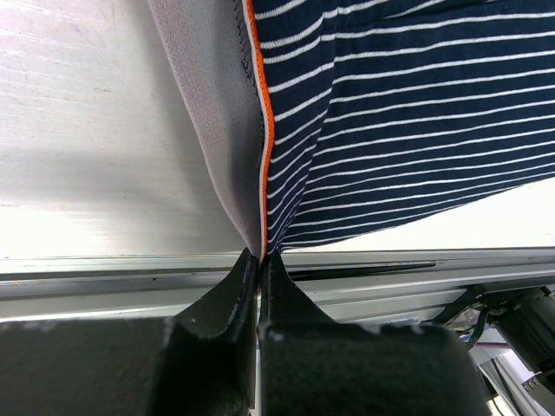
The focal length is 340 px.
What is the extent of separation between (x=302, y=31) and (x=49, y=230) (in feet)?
0.34

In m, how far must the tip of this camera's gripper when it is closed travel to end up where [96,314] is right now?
0.08

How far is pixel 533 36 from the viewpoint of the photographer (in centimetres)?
11.7

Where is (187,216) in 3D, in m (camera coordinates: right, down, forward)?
(-0.034, 0.002, 0.131)

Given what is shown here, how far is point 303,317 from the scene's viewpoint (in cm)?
7.6

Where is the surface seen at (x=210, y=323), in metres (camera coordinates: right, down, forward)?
(-0.013, 0.023, 0.069)

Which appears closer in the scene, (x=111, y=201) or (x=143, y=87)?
(x=143, y=87)

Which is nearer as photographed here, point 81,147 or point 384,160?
point 81,147

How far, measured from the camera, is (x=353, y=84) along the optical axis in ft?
0.35

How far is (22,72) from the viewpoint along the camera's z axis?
0.263ft

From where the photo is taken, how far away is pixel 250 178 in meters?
0.12

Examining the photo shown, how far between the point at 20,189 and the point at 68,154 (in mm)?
19

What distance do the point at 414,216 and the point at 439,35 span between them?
8.8 centimetres

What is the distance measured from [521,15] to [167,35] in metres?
0.11

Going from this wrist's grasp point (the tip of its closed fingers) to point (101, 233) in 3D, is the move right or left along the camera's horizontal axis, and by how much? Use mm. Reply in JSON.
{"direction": "left", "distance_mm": 59}

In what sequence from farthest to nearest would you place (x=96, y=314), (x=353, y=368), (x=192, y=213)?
(x=96, y=314)
(x=192, y=213)
(x=353, y=368)

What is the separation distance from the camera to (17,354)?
0.03 meters

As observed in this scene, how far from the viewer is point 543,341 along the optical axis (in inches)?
12.36

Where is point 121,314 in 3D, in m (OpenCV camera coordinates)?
(-0.074, 0.049, 0.162)

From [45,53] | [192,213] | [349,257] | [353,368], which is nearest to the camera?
[353,368]

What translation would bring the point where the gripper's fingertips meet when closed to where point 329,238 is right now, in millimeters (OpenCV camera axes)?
(31, -4, 13)

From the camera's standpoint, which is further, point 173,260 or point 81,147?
point 173,260

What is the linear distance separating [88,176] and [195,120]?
0.128 ft

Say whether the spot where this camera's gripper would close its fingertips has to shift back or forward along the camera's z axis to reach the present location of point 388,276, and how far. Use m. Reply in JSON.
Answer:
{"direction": "forward", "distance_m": 0.096}

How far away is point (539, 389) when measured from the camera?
305 mm

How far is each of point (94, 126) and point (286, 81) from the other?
55 millimetres

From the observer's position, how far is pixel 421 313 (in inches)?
12.31
